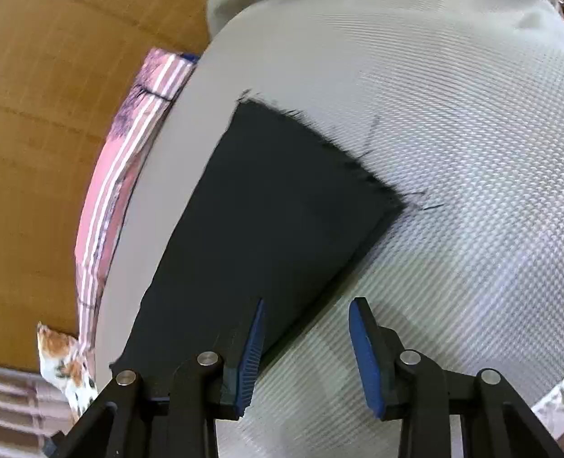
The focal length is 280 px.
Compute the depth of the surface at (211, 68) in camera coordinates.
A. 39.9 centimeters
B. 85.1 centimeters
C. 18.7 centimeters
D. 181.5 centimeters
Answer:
A
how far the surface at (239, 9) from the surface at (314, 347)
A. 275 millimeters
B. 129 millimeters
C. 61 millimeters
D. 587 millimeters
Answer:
D
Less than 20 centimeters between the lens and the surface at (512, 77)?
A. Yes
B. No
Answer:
A
